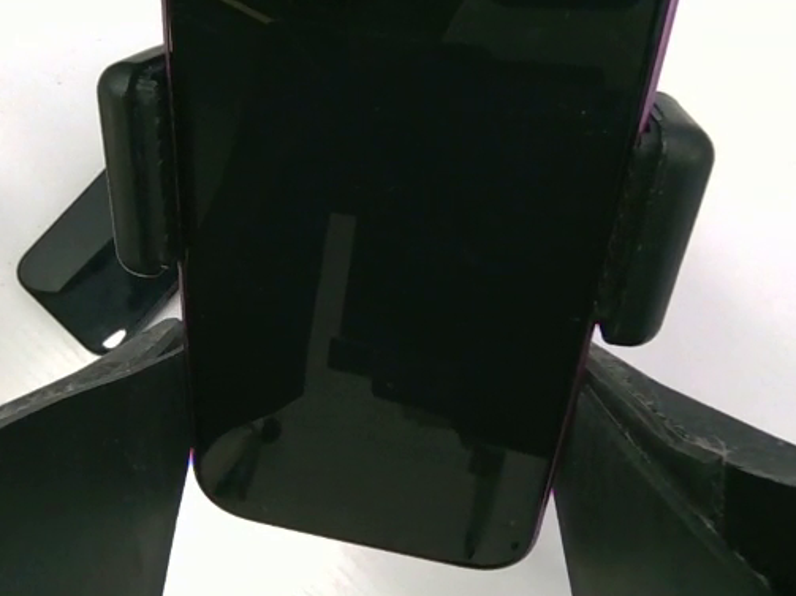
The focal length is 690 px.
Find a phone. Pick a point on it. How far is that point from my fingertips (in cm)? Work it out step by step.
Where the fingertips would meet: at (369, 343), depth ≈ 14.9 cm
Phone: at (412, 103), depth ≈ 9.4 cm
Ahead = object depth - fingertip depth = 9.4 - 14.9 = -5.5 cm
Right of the fingertips ≈ 0.7 cm
Down from the fingertips ≈ -4.0 cm
Distance = sqrt(ahead^2 + right^2 + down^2) = sqrt((-5.5)^2 + 0.7^2 + (-4.0)^2) = 6.8 cm
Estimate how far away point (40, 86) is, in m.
0.37
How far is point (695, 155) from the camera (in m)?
0.09
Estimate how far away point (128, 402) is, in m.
0.10
